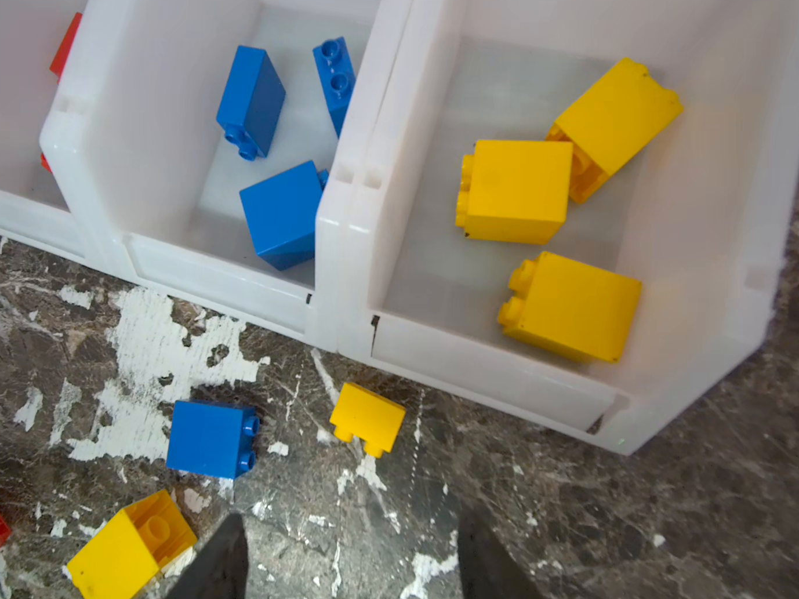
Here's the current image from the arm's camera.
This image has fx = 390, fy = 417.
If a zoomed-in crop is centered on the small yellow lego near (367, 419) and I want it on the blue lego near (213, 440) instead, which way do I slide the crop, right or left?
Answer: left
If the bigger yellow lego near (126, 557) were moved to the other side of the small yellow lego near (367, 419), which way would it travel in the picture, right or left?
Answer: right
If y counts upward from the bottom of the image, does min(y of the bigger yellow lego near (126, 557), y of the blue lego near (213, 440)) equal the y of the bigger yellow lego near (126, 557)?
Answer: yes
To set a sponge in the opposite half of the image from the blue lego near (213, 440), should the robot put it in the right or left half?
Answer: right
